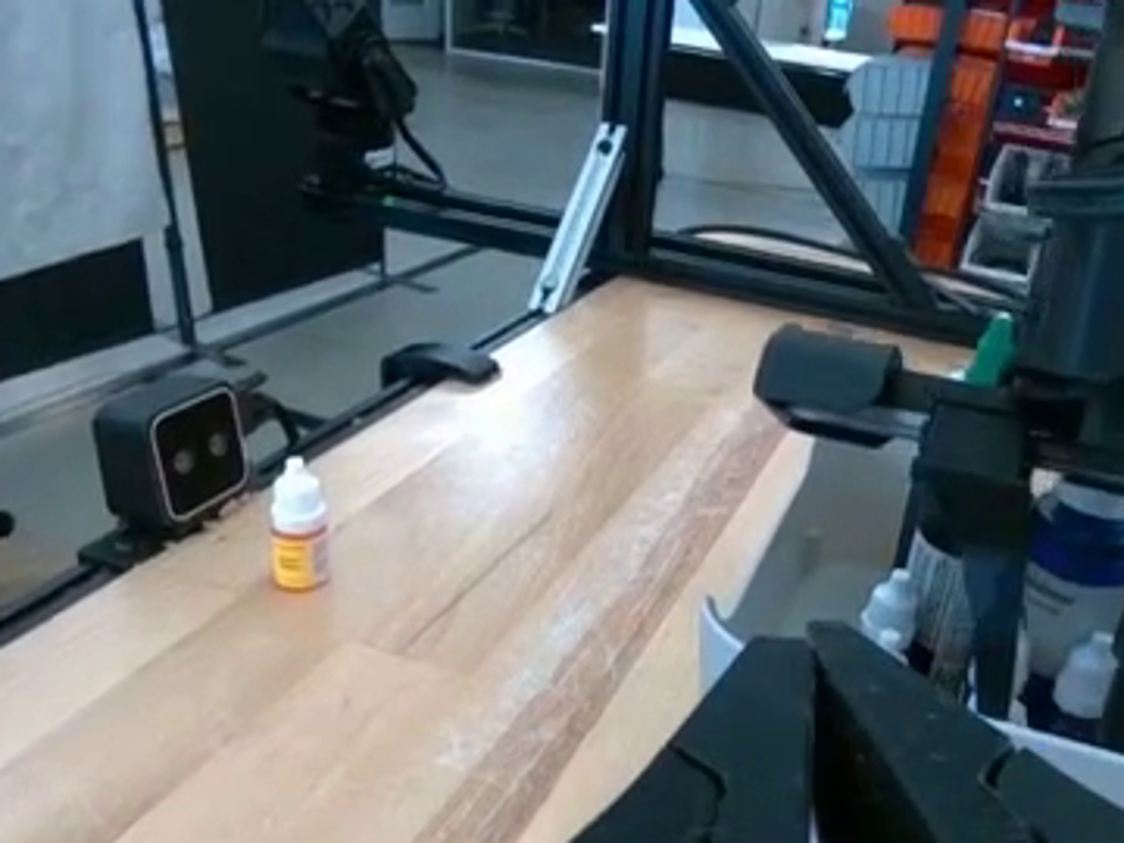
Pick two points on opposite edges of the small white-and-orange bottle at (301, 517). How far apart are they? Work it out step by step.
Actual size: about 4.6 cm
Opposite edges: (301, 460), (301, 588)
Size in pixels = 588 - 460 = 128 px
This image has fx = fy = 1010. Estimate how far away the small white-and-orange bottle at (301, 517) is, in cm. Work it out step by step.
Depth = focal length * actual size / size in pixels = 1010 * 4.6 / 128 = 36.3 cm
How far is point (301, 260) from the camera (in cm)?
291.1
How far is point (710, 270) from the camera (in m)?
0.735
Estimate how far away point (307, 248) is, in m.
2.927
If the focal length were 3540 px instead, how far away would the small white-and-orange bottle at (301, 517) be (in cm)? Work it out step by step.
Depth = focal length * actual size / size in pixels = 3540 * 4.6 / 128 = 127.2 cm
